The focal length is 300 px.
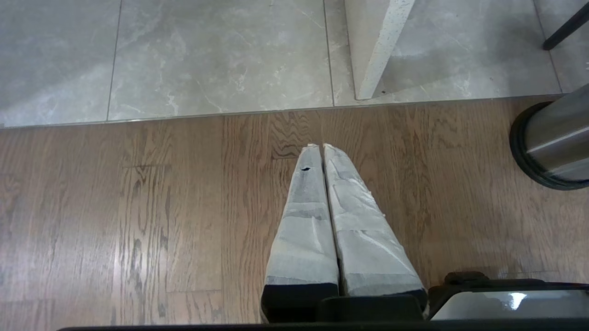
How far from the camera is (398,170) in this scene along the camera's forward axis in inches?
29.45

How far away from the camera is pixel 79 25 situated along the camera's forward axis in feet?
2.899

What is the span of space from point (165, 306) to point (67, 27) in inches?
33.74

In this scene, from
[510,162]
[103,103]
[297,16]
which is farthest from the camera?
[297,16]

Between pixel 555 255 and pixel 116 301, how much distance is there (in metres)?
1.023

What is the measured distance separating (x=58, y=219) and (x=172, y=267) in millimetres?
320

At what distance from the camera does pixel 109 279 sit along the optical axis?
69.3 cm

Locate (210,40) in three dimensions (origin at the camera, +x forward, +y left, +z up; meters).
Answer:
(0.860, 0.246, 0.374)

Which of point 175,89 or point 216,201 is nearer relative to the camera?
point 216,201

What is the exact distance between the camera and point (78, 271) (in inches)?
27.60

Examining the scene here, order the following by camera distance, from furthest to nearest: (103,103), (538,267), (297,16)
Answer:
(297,16) > (103,103) > (538,267)

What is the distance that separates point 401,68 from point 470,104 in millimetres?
204

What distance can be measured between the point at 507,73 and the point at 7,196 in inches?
53.19

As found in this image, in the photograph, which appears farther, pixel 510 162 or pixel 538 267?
pixel 510 162

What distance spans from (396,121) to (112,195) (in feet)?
2.459

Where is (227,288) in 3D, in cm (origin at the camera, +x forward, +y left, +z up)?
(68.1, 15.7, -27.4)

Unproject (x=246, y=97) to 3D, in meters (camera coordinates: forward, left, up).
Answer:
(0.809, 0.132, 0.196)

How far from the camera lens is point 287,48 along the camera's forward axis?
0.848 m

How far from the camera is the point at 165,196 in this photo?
2.422ft

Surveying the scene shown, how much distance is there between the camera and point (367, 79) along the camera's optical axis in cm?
69.0

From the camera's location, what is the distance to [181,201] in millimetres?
735

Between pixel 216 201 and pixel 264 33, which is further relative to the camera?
pixel 264 33

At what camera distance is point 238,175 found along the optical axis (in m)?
0.752
